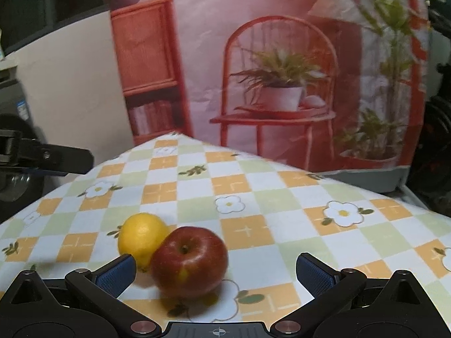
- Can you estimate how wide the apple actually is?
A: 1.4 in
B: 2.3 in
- B: 2.3 in
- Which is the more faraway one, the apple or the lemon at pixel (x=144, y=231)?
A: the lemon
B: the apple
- A: the lemon
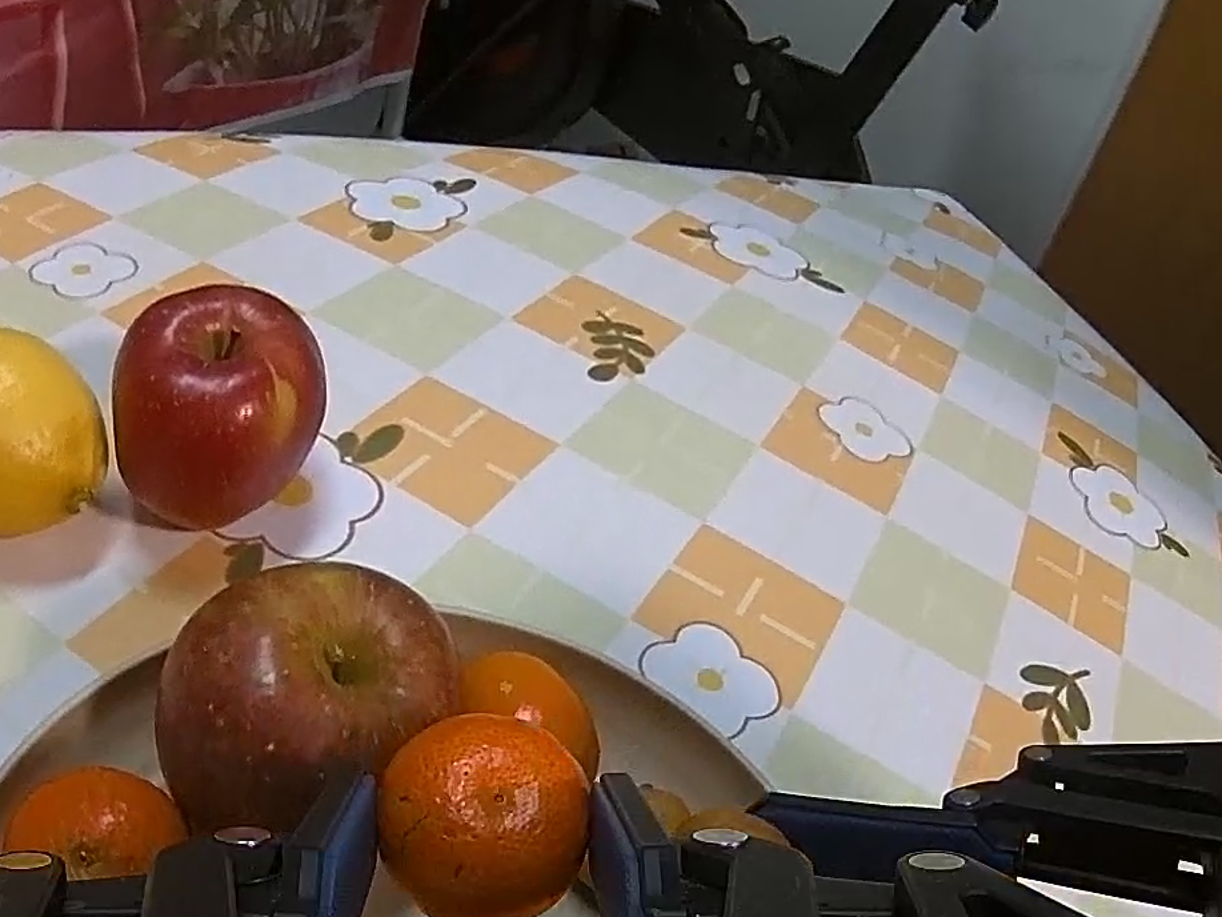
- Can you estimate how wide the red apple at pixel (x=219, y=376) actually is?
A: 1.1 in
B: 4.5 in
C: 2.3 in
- C: 2.3 in
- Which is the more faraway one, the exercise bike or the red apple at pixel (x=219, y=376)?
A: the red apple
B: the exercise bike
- B: the exercise bike
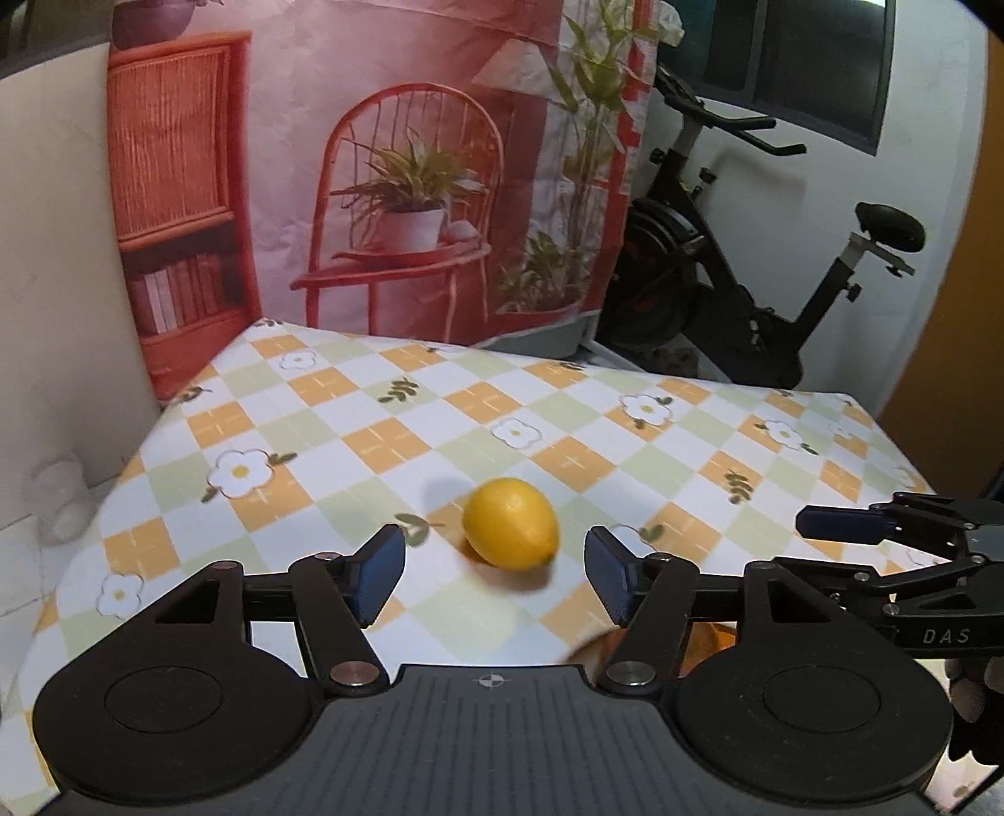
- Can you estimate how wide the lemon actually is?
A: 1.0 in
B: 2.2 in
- B: 2.2 in
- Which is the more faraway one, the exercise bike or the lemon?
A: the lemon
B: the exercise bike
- B: the exercise bike
